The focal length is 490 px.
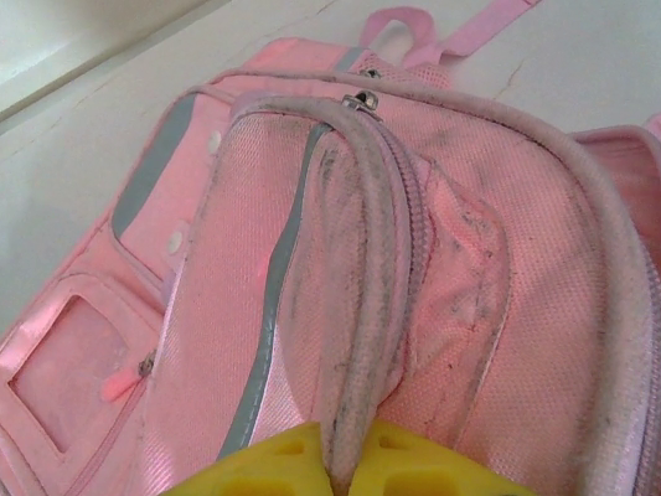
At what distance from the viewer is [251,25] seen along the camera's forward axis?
0.444 metres

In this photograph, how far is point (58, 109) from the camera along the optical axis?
0.462 metres

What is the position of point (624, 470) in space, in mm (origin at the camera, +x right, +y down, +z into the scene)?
(43, 33, 69)

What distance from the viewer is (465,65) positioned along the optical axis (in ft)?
1.227

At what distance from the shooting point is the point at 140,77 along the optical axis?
1.485ft

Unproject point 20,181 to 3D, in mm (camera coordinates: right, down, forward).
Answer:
(-278, -59, 437)

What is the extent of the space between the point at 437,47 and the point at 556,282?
1.125 feet

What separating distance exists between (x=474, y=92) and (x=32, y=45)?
0.395 m

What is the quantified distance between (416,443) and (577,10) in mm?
398

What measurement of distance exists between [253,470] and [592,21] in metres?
0.410

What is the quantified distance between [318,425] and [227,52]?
41.9 centimetres

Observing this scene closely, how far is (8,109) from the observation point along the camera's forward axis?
1.580ft

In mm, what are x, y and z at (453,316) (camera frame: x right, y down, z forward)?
(23, 13, 92)

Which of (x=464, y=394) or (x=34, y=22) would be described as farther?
(x=34, y=22)

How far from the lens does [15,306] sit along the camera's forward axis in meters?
0.384

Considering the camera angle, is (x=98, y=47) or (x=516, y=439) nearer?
(x=516, y=439)

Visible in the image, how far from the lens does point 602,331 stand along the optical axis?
0.078 metres

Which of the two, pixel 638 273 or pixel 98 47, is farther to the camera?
pixel 98 47

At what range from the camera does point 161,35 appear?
0.474 metres

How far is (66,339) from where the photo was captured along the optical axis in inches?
12.28
